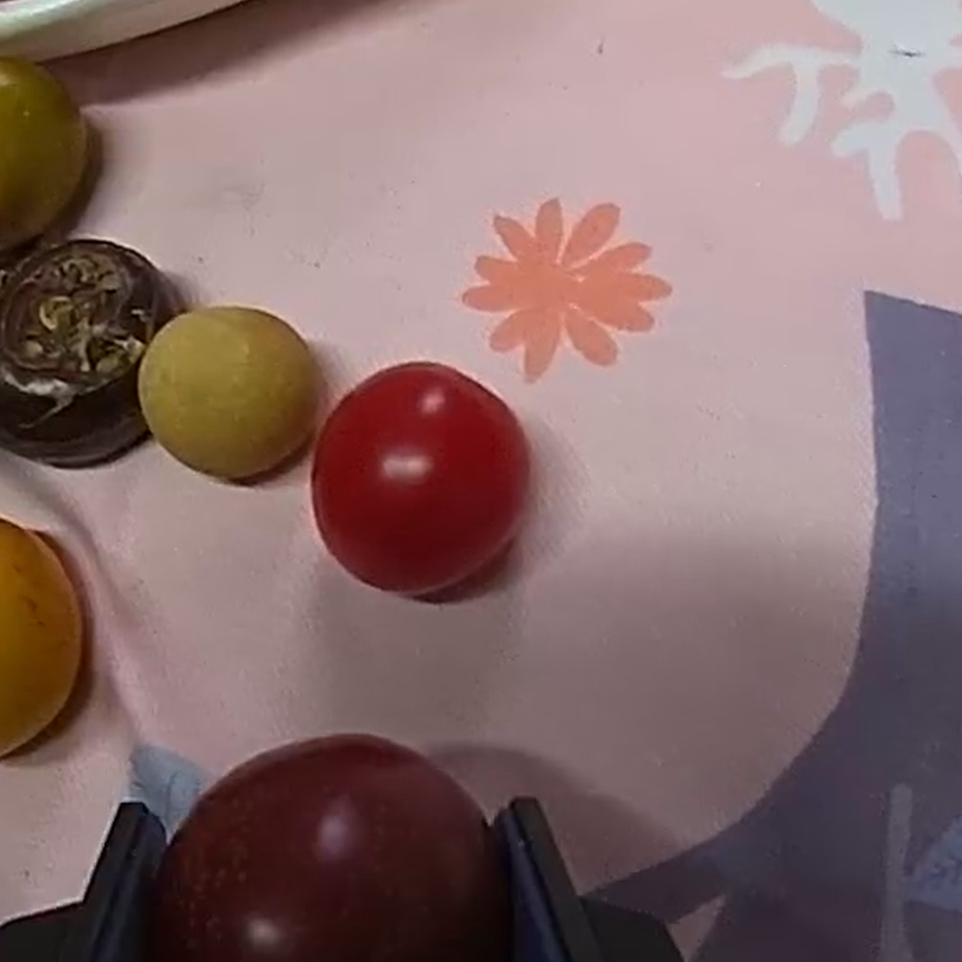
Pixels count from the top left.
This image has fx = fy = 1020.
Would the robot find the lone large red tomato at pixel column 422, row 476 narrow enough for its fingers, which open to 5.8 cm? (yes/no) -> yes
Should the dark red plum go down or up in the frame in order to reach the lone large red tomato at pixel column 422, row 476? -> up
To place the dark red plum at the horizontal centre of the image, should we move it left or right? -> right
